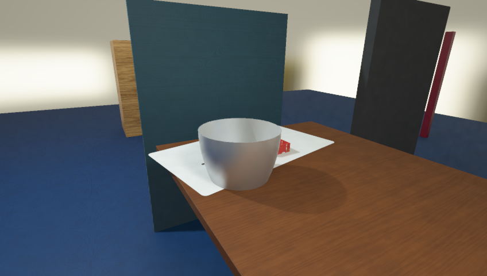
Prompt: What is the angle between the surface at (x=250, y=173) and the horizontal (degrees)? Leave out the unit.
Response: 76

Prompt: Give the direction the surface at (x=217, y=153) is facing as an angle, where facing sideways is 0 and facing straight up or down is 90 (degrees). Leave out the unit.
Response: 6

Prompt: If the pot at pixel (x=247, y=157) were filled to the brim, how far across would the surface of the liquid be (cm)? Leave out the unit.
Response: 23.3

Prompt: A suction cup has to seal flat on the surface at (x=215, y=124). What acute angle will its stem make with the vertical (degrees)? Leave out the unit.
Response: 88

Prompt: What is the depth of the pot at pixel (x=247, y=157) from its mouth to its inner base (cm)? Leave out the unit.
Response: 14.3

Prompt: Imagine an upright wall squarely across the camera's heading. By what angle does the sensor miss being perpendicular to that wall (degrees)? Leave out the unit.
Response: 71

